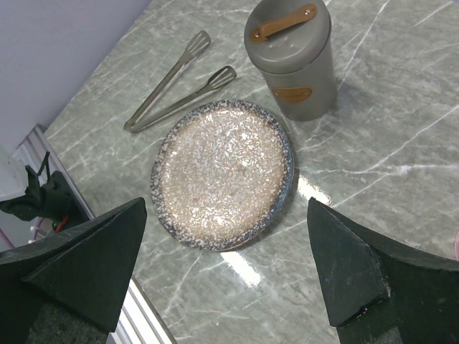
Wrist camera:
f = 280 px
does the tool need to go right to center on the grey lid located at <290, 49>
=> yep
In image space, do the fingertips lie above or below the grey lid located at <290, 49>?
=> The fingertips appear below the grey lid located at <290, 49> in the 2D image.
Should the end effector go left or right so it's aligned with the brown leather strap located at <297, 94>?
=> The answer is right.
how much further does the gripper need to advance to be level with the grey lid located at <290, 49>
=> 24.4 cm in the pointing direction.
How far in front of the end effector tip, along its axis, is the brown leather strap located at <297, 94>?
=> Still 25.8 cm.
